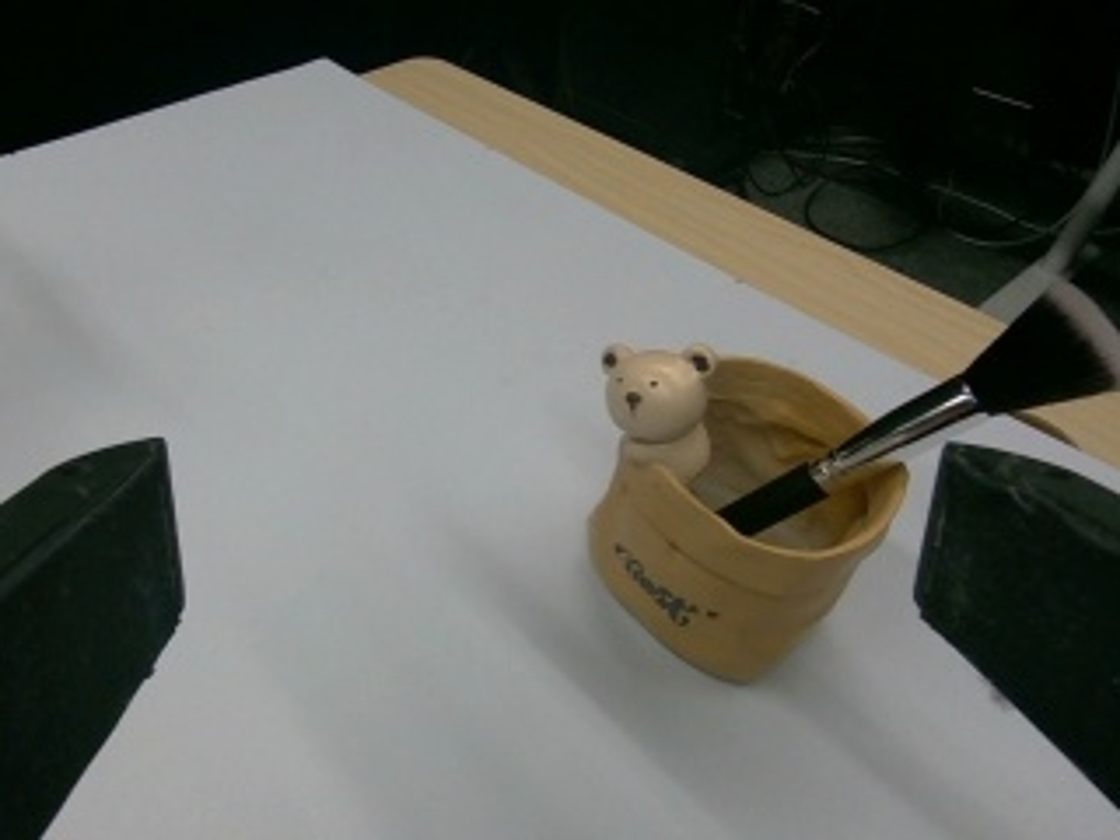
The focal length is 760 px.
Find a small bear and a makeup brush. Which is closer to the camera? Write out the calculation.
Small bear: pixel (656, 376), depth ≈ 20.1 cm
Makeup brush: pixel (1058, 358), depth ≈ 17.5 cm
Compare the depths: 17.5 < 20.1
Closer to the camera: makeup brush
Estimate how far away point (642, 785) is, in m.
0.226
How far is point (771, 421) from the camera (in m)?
0.247
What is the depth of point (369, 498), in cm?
30.2
